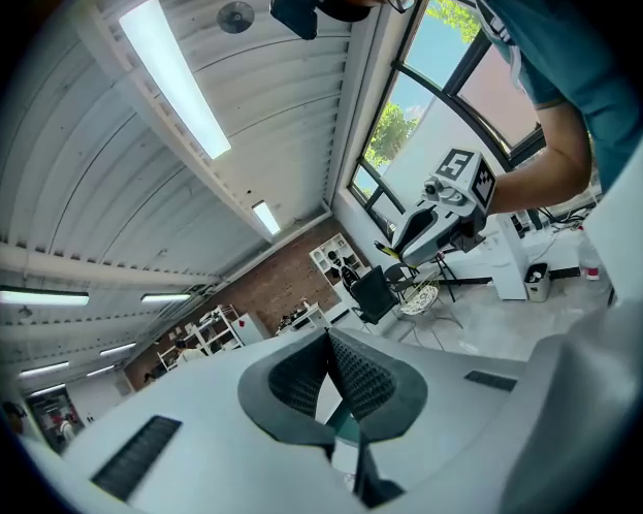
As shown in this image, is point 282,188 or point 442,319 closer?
point 442,319

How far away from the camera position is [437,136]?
1716 millimetres

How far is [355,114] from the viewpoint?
2.19 metres

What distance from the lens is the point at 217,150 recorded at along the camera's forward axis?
4.390 feet

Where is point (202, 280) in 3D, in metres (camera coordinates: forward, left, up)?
(4.490, 3.943, -0.800)

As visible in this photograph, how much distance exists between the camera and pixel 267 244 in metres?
5.87

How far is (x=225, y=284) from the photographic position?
5207mm

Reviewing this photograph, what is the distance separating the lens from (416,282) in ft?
9.32

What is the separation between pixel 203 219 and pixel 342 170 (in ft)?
11.64

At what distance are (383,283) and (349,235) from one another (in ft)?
12.05

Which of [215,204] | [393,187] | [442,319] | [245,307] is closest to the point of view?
[442,319]

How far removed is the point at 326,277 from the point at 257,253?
9.203 feet

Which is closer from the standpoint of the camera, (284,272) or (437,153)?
(437,153)

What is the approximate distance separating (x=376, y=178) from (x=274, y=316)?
219.92 inches

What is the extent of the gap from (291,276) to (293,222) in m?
2.07

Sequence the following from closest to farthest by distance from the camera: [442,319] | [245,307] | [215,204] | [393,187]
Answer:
1. [442,319]
2. [215,204]
3. [393,187]
4. [245,307]

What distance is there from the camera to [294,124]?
7.026 ft

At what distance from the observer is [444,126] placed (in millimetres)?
1496

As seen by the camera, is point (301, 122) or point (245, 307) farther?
point (245, 307)

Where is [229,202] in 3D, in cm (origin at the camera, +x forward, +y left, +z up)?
(249.7, 165.9, 96.3)

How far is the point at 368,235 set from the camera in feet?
16.41

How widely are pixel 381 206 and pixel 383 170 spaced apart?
1.19 metres

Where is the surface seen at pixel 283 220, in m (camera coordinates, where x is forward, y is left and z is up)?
(5.223, 1.322, 1.262)
